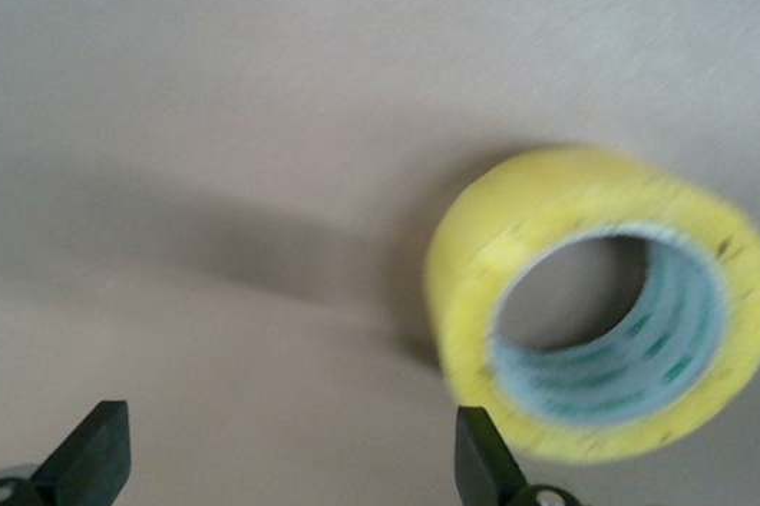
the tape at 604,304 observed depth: 22.8 cm
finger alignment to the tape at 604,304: right 12.4 cm and up 2.4 cm
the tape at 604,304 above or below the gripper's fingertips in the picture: above
